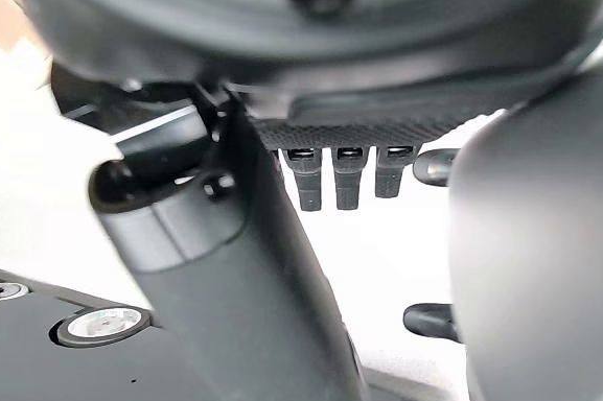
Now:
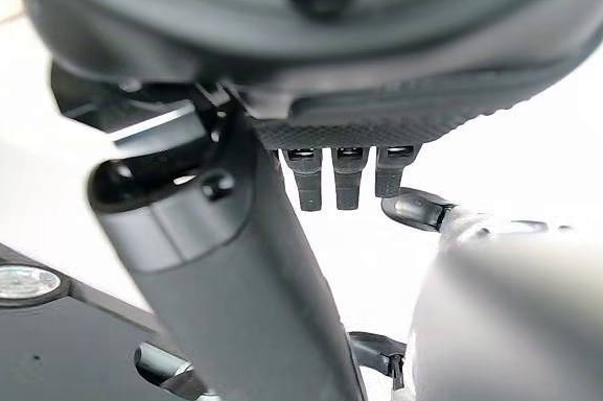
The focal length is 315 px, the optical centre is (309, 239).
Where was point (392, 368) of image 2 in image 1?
hidden
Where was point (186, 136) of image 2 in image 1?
moved
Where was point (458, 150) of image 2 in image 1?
hidden
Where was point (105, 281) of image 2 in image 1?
hidden
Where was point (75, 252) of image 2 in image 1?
hidden
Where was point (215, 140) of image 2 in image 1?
on the gripper
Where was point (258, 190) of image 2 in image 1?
on the gripper
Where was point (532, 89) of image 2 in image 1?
on the gripper
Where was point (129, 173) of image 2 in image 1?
on the gripper
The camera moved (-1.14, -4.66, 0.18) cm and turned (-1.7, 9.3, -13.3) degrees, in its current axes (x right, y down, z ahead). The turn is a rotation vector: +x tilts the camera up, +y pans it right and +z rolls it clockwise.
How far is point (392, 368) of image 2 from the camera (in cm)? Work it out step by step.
Match in image 1: hidden, so can't triangulate
Estimated depth ≈ 58.5 cm
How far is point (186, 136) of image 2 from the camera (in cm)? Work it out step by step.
Match in image 1: it moved, so can't triangulate
Estimated depth ≈ 6.1 cm
